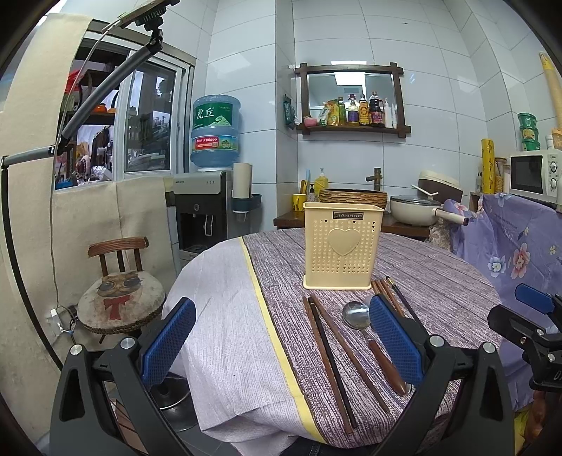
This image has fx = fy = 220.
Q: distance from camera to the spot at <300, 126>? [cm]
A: about 130.6 centimeters
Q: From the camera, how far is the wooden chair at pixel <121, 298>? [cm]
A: about 48.0 centimeters
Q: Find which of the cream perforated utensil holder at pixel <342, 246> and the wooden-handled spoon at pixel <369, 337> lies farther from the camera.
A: the cream perforated utensil holder
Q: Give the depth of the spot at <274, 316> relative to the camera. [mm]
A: about 306 millimeters
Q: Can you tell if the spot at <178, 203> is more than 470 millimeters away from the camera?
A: yes
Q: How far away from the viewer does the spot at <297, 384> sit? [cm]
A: about 18.3 centimeters
